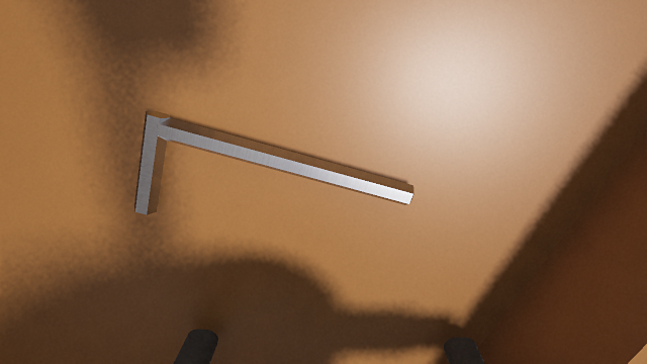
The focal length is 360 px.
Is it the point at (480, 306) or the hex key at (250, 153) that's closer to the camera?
The hex key at (250, 153)

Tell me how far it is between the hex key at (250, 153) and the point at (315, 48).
3.6 cm

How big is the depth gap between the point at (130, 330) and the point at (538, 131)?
2.6 cm

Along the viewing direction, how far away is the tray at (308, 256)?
12.8 cm

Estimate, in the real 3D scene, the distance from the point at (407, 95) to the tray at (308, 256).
6.4 cm

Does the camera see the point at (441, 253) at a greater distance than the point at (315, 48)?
Yep

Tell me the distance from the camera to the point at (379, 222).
12.4 cm

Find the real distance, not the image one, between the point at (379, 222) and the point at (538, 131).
5.7 cm

